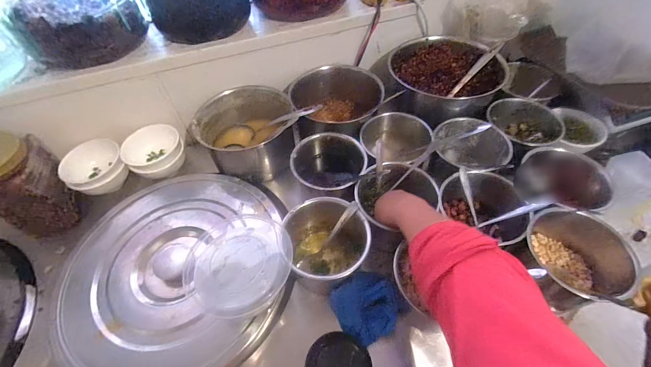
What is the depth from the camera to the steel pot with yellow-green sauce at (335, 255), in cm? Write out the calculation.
Edge pixels: (325, 196), (325, 296)
True size parallel to the image plane ≈ 16.1 cm
Size in the image = 296 − 196 = 100 px
Focal length ≈ 310 px
Depth = focal length × true size ÷ size in the image = 310 × 16.1 ÷ 100 = 49.9 cm
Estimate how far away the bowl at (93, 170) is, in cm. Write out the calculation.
Edge pixels: (58, 170), (129, 170)
True size parallel to the image plane ≈ 14.9 cm
Size in the image = 129 − 58 = 71 px
Depth = focal length × true size ÷ size in the image = 310 × 14.9 ÷ 71 = 65.1 cm
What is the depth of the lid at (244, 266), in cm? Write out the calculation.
Edge pixels: (184, 265), (292, 265)
True size parallel to the image plane ≈ 15.1 cm
Size in the image = 292 − 184 = 108 px
Depth = focal length × true size ÷ size in the image = 310 × 15.1 ÷ 108 = 43.3 cm
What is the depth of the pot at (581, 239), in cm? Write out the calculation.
Edge pixels: (528, 226), (639, 281)
True size parallel to the image plane ≈ 18.4 cm
Size in the image = √((639 − 528)² + (281 − 226)²) = 124 px
Depth = focal length × true size ÷ size in the image = 310 × 18.4 ÷ 124 = 46.0 cm
